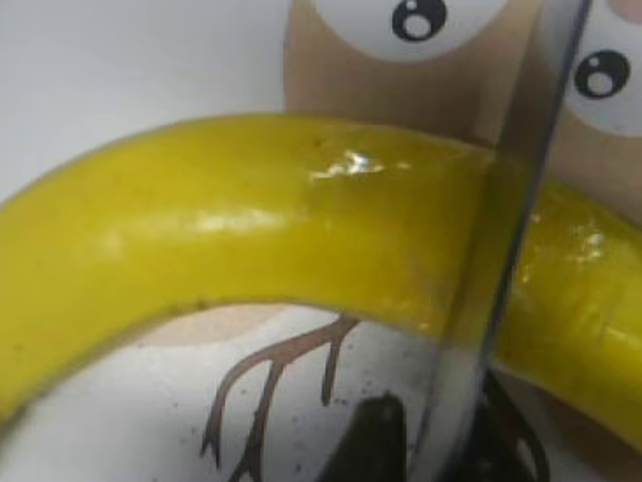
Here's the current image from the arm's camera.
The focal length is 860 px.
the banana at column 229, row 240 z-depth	13.6 cm.
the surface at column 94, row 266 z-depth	14.0 cm.
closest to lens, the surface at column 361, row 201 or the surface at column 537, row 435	The surface at column 361, row 201.
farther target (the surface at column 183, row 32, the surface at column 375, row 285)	The surface at column 183, row 32.
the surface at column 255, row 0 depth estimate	16.7 cm.
